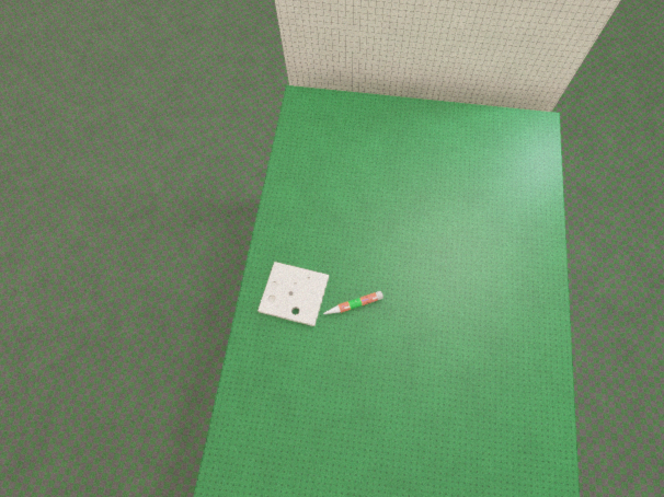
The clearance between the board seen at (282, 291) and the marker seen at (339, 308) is 0.9 cm.
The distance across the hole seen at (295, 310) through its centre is 1.5 cm.
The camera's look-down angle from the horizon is 68°.
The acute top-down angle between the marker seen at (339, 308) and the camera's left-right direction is 18°.
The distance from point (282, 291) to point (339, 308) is 10.2 cm.
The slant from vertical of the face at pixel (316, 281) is 89°.
